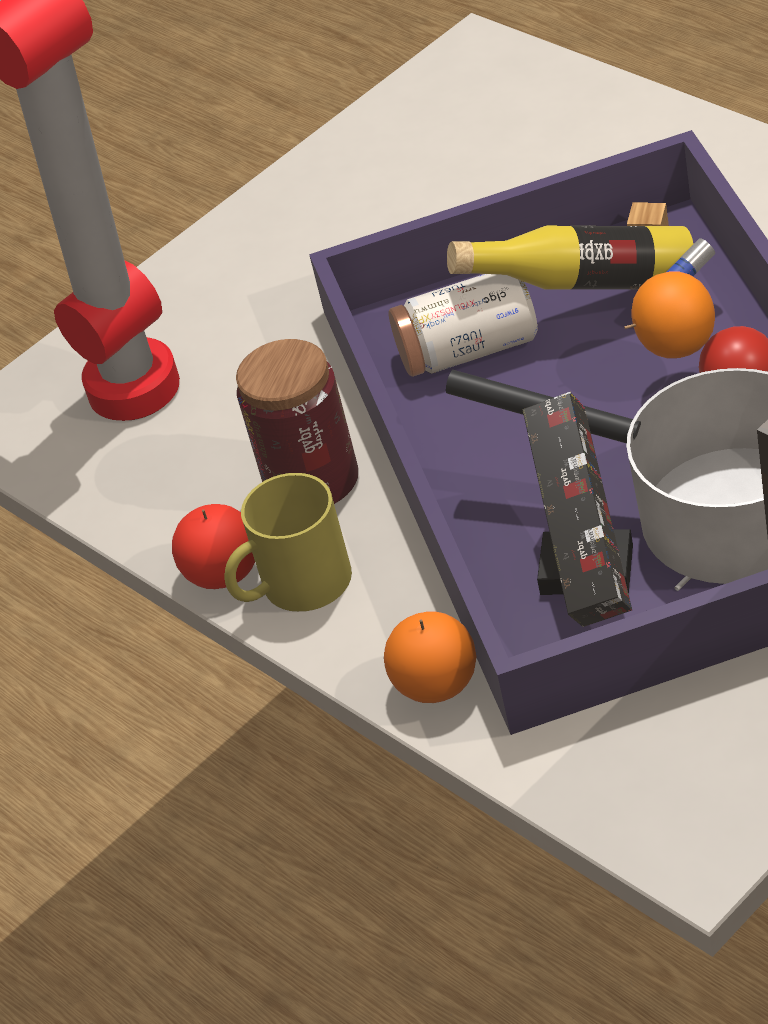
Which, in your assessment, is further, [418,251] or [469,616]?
[418,251]

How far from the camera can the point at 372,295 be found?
2.43 metres

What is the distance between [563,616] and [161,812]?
110.9cm

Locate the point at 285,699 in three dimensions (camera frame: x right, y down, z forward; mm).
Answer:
(-128, 243, 3166)

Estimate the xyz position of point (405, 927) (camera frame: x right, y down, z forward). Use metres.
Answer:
(0.025, 0.489, 2.876)

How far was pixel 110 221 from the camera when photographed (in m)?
2.24

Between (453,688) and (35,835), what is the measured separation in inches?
47.35

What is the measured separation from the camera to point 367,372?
88.55 inches

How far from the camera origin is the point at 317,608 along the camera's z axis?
2151 mm

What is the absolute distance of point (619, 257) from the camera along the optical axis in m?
2.29

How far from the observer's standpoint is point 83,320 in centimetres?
229.4

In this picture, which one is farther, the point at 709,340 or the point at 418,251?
the point at 418,251

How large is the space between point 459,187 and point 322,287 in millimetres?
259

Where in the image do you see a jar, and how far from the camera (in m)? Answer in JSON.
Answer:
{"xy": [296, 415], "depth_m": 2.151}

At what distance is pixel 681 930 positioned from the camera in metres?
1.87

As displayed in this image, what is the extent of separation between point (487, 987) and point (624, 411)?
2.760 ft

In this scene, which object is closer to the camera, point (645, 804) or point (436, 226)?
point (645, 804)

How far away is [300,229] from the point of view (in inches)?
100.21
